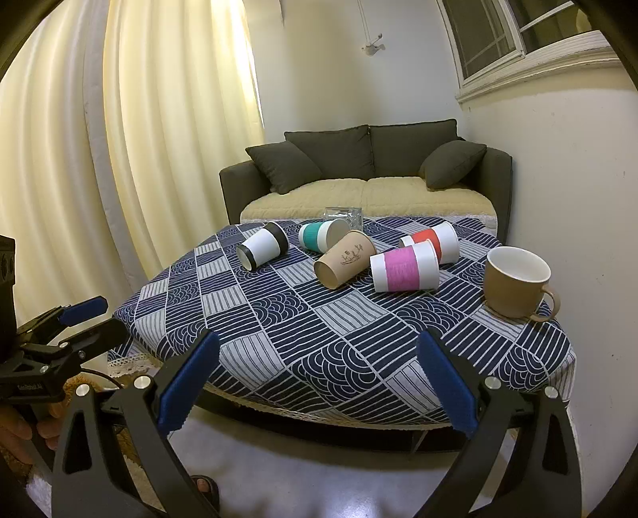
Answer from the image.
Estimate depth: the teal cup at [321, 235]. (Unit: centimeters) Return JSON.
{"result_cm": 45.2}
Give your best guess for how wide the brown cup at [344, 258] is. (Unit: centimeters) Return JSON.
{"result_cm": 5.8}
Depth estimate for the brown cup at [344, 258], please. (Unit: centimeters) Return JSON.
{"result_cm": 36.6}
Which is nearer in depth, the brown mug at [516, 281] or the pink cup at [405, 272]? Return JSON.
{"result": "brown mug"}
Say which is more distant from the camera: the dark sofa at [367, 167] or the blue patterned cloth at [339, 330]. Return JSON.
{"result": "dark sofa"}
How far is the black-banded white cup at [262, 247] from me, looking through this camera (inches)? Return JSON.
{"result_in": 18.4}
